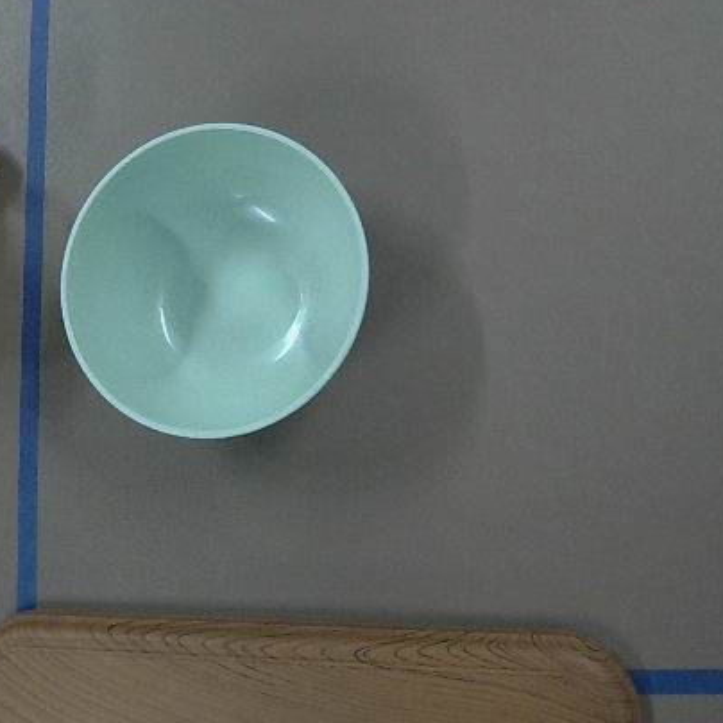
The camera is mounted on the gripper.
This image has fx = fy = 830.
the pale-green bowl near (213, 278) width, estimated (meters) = 0.13
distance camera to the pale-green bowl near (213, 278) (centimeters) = 40
